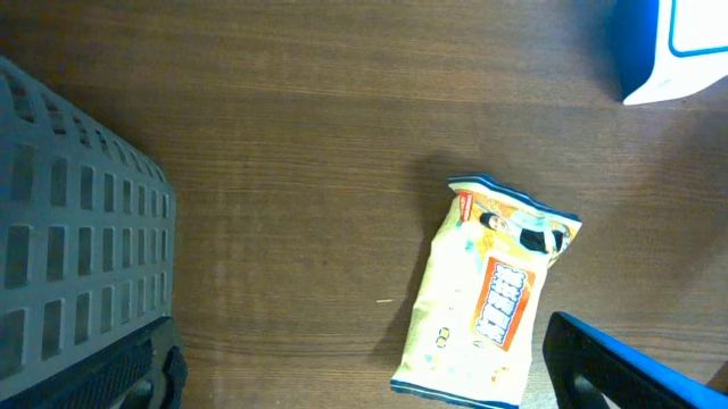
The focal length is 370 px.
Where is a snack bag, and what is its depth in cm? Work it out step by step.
Location: (504, 236)
Edge pixels: (424, 278), (534, 311)
Apparent size = sqrt((534 - 424)^2 + (311 - 278)^2) = 115 px
Physical size ≈ 10.7 cm
Distance = focal length * physical size / apparent size = 370 * 10.7 / 115 = 34.4 cm
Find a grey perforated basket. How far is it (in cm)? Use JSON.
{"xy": [87, 193], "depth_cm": 20.2}
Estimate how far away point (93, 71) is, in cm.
38.0
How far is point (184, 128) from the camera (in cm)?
38.0
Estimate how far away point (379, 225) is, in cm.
38.1
